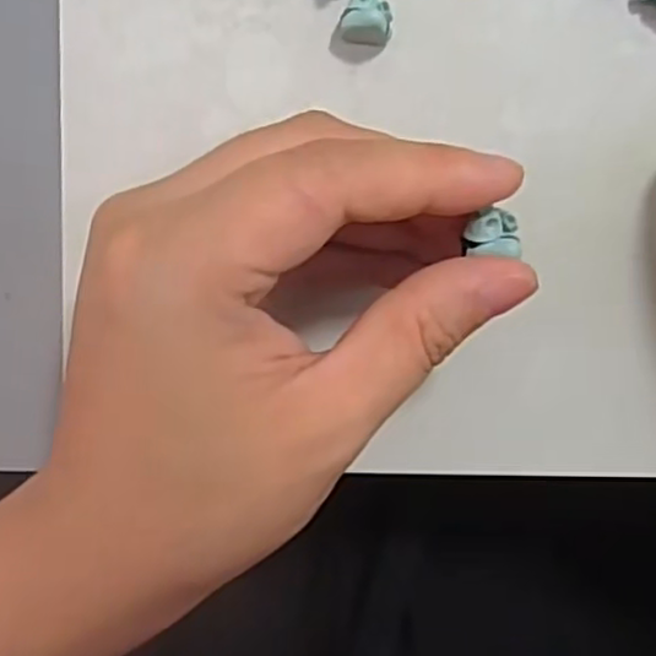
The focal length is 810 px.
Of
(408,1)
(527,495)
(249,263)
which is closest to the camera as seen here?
(249,263)

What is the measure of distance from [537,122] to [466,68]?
0.072ft

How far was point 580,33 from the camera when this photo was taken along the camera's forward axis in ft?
0.624

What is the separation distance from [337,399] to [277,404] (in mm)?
12

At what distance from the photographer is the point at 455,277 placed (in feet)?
0.502

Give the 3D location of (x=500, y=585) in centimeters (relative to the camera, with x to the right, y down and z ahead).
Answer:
(5.9, 8.8, 29.3)

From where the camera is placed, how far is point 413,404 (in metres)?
0.203

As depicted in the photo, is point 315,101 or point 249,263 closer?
point 249,263

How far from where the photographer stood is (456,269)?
15.3cm

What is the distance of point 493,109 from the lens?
0.193m

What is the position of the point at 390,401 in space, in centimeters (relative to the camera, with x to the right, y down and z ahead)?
(1.2, 1.4, 15.5)

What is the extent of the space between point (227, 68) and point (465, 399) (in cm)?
10.0

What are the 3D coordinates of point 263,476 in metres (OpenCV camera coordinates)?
(-0.012, 0.026, 0.148)

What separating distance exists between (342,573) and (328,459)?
139mm

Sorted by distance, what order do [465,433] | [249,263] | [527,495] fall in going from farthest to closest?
1. [527,495]
2. [465,433]
3. [249,263]

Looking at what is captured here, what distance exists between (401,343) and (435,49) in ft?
0.259

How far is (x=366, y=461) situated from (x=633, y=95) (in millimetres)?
110

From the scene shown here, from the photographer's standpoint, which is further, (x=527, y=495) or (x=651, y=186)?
(x=527, y=495)

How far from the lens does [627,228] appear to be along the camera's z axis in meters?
0.200

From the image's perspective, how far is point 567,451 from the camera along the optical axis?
0.687ft

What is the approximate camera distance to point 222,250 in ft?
0.435

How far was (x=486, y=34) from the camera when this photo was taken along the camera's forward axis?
18.9 cm
